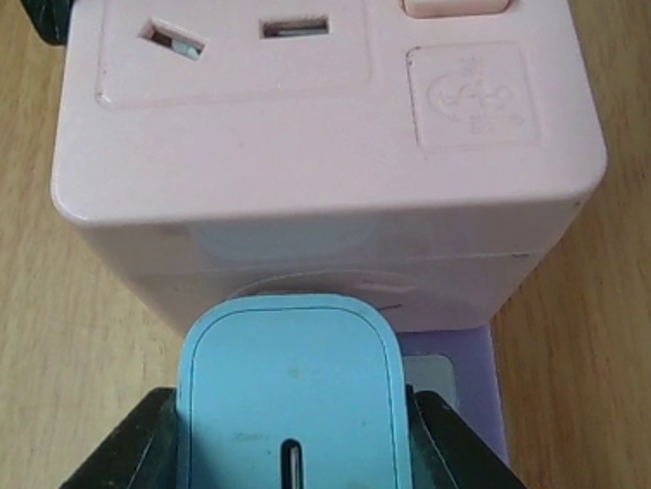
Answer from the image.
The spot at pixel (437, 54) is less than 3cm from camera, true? no
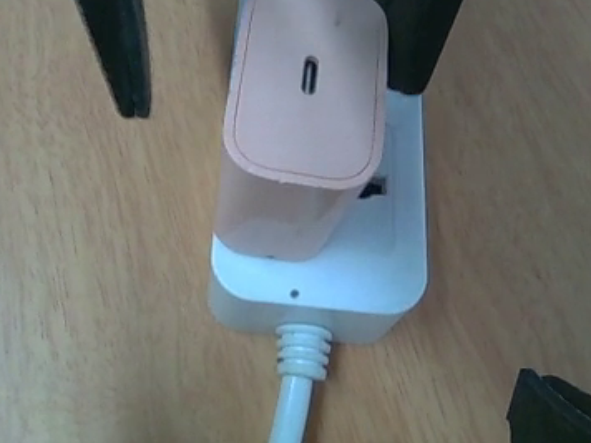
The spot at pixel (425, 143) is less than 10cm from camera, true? no
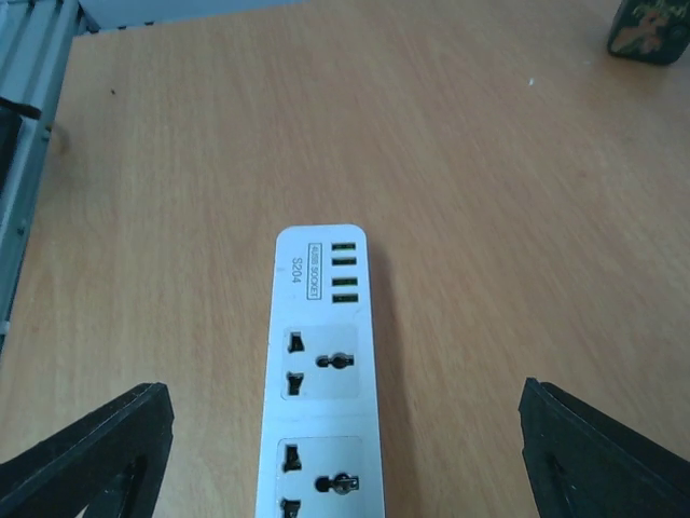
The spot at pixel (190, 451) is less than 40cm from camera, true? yes
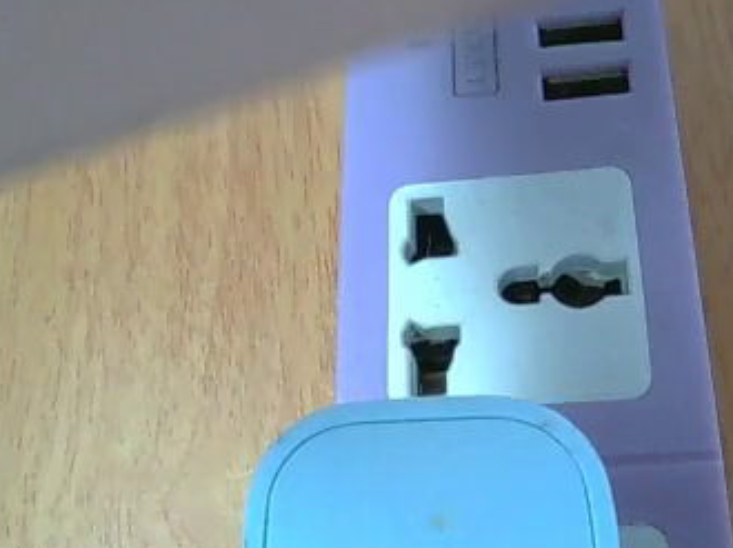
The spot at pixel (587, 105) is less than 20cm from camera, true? yes
